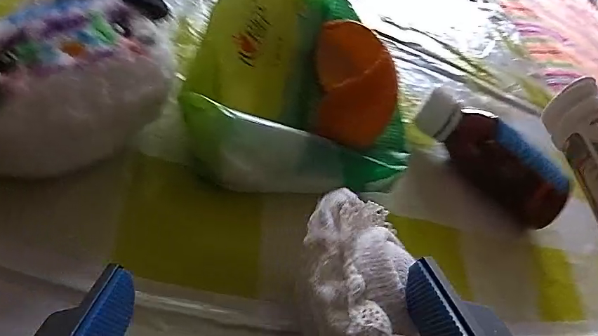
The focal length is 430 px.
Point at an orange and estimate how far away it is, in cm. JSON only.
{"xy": [355, 83], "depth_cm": 17.4}
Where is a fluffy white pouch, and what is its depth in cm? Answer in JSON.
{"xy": [60, 90], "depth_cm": 13.0}
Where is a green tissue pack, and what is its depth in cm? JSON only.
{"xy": [264, 76], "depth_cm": 18.3}
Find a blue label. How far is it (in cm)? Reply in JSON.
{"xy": [535, 152], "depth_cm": 22.4}
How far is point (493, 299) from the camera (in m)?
0.194
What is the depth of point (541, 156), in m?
0.224
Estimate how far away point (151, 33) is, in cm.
16.1
